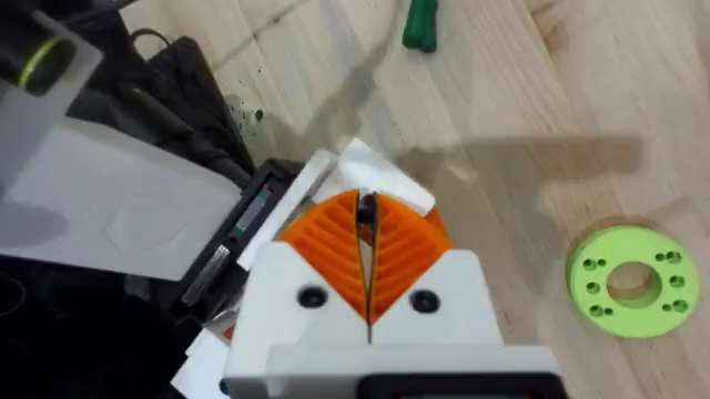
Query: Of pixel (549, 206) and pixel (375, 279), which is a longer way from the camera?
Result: Pixel (549, 206).
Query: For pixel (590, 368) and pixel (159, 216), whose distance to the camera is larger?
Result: Pixel (590, 368).
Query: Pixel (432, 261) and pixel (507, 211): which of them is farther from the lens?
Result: Pixel (507, 211).
